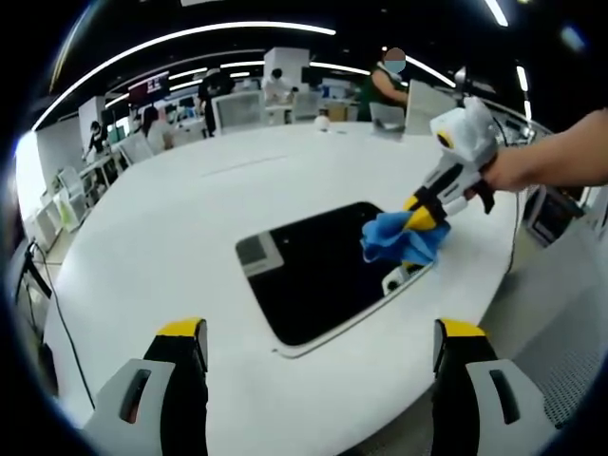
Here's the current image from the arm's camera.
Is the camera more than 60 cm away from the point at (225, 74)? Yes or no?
yes
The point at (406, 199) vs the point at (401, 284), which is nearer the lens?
the point at (401, 284)
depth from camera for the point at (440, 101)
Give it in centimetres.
97.8 cm
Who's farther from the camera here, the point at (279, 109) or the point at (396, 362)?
the point at (279, 109)
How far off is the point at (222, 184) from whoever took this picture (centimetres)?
40.6 cm
